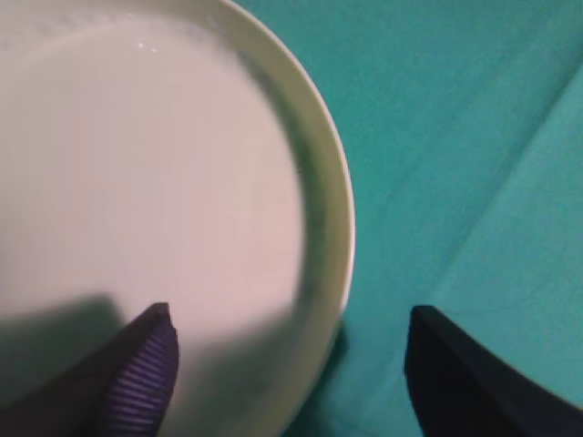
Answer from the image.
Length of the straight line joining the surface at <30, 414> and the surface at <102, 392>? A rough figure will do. 11 mm
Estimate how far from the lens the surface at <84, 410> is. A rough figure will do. 72 mm
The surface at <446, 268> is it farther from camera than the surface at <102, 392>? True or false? true
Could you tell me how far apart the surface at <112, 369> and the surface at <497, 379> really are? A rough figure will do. 70 mm
